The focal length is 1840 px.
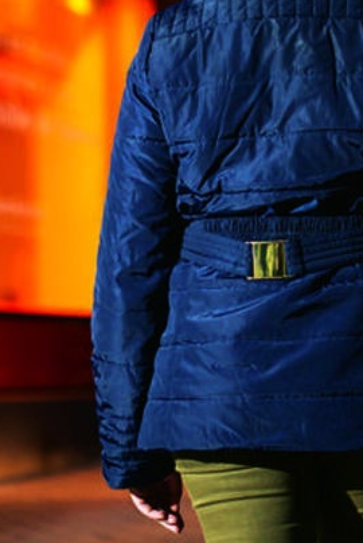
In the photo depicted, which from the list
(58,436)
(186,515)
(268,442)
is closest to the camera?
(268,442)

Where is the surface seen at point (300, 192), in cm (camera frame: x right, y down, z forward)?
(17, -11, 263)

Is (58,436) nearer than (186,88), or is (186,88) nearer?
(186,88)

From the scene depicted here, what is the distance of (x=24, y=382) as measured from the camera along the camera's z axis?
12.2 metres

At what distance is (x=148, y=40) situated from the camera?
2.82 metres

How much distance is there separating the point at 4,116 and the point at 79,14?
1.49m

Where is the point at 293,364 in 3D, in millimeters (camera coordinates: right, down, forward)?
(158, 131, 2613)

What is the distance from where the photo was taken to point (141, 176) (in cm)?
276

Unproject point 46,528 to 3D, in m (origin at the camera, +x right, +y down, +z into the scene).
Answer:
(-0.64, 1.21, 8.78)

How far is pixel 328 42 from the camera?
106 inches

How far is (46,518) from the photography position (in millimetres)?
9247

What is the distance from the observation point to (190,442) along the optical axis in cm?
265

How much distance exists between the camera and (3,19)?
12.7m

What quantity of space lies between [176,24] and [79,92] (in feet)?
36.5

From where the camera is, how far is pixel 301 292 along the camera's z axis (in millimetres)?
2611

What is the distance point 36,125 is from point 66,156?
1.72ft

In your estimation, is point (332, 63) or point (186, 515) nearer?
point (332, 63)

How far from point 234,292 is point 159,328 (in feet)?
0.54

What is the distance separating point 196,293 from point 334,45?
0.42 meters

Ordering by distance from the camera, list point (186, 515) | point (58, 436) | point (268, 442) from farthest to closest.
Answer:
point (58, 436) > point (186, 515) > point (268, 442)

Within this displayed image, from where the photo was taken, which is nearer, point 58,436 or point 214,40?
point 214,40

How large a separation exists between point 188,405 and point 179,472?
0.15m

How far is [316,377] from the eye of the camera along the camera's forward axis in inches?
103
